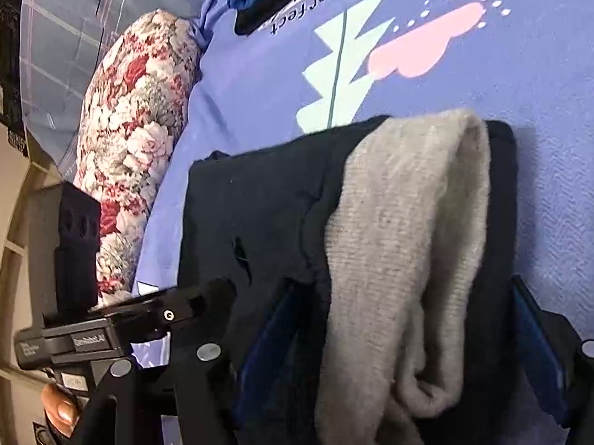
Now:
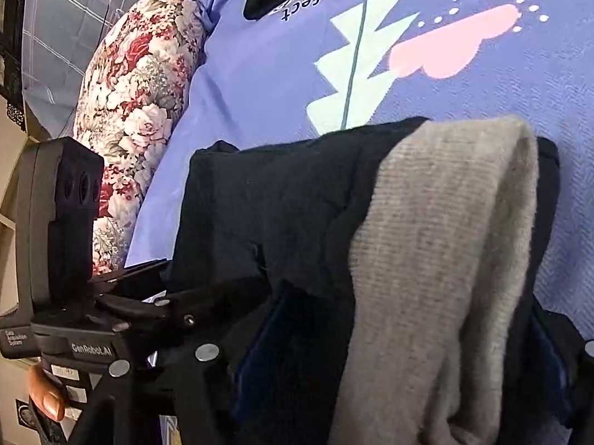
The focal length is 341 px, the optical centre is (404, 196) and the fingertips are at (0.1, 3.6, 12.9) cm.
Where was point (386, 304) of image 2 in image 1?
[357, 279]
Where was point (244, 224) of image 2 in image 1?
[235, 224]
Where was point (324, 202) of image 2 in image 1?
[301, 195]
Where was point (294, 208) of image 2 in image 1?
[276, 204]
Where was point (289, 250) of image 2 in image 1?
[273, 241]
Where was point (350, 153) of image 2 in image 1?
[322, 151]
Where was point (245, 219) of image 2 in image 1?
[236, 219]
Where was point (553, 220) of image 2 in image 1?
[517, 196]
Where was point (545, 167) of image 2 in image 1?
[498, 150]
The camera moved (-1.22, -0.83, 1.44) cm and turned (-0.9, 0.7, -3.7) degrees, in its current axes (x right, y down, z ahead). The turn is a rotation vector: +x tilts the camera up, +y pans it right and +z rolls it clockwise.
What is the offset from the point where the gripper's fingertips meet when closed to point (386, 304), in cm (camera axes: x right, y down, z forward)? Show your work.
Same point in image 1: (357, 279)
Lens distortion: small
Corrected for the turn = (357, 279) rotated by (0.9, -0.7, 3.7) degrees = (348, 270)
Parallax in x = 348 − 386 = -38 px
Pixels from centre = 348 − 404 = -56 px
Depth = (focal length × move right − pixels from centre × move ahead) ÷ parallax = (341 × (-1.22) − (-56) × 1.44) ÷ (-38) = (-416.02 − (-80.64)) ÷ (-38) = -335.38 ÷ (-38) = 8.8 cm
Right of the camera = (x − centre x) × depth ÷ focal length = (386 − 404) × 8.8 ÷ 341 = -0.5 cm
Down from the camera = (y − centre y) × depth ÷ focal length = (304 − 196) × 8.8 ÷ 341 = 2.8 cm
From the fingertips = (right, down, depth) − fingertips = (-0.5, 2.8, 8.8) − (0.1, 3.6, 12.9) = (-0.6, -0.8, -4.1) cm
Is that point where the fingertips would close? maybe
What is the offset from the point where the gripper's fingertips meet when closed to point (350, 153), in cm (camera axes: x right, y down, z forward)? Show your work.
Same point in image 1: (322, 151)
Lens distortion: small
Corrected for the turn = (322, 151) rotated by (0.9, -0.7, 3.7) degrees = (321, 140)
Parallax in x = 321 − 350 = -29 px
Pixels from centre = 321 − 404 = -83 px
Depth = (focal length × move right − pixels from centre × move ahead) ÷ parallax = (341 × (-1.22) − (-83) × 1.44) ÷ (-29) = (-416.02 − (-119.52)) ÷ (-29) = -296.5 ÷ (-29) = 10.2 cm
Right of the camera = (x − centre x) × depth ÷ focal length = (350 − 404) × 10.2 ÷ 341 = -1.6 cm
Down from the camera = (y − centre y) × depth ÷ focal length = (153 − 196) × 10.2 ÷ 341 = -1.3 cm
From the fingertips = (right, down, depth) − fingertips = (-1.6, -1.3, 10.2) − (0.1, 3.6, 12.9) = (-1.7, -4.9, -2.7) cm
Is that point where the fingertips would close? no
